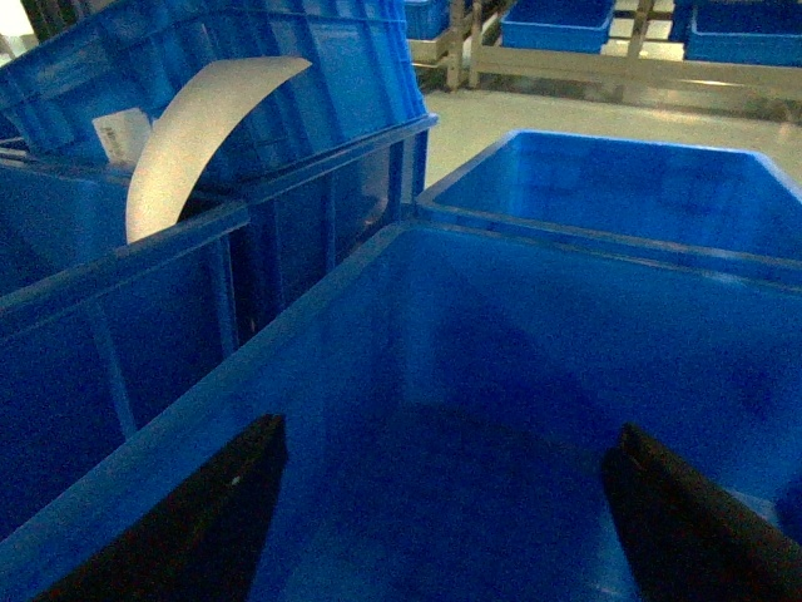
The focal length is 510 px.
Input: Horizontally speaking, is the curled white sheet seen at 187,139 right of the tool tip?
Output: No
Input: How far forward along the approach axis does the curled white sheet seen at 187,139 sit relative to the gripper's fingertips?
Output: 28.8 centimeters
